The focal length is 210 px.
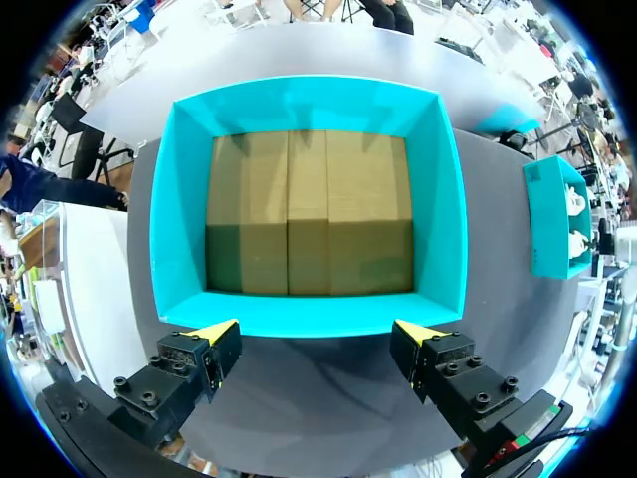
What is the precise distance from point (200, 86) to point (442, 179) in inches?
25.70

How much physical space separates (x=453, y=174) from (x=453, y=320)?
0.174 meters

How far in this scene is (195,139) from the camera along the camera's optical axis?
0.269 metres

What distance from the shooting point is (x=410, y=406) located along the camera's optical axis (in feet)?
1.117

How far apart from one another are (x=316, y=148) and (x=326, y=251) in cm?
17.3

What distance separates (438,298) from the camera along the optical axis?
250 mm

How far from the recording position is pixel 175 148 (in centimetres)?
22.2

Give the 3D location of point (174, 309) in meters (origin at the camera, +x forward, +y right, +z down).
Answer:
(0.220, -0.186, 0.085)

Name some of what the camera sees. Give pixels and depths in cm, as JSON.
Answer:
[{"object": "empty box", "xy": [310, 105], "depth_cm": 26.1}]

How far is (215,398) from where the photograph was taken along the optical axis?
1.099ft

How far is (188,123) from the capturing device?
0.788 ft

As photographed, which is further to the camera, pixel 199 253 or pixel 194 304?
pixel 199 253

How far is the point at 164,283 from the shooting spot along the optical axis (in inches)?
8.38

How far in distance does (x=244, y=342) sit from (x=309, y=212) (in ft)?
0.839

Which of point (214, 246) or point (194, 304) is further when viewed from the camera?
point (214, 246)

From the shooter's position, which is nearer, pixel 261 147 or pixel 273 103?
pixel 273 103

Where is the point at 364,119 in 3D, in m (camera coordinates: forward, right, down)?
(0.291, 0.077, -0.201)

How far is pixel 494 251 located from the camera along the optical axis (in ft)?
1.119
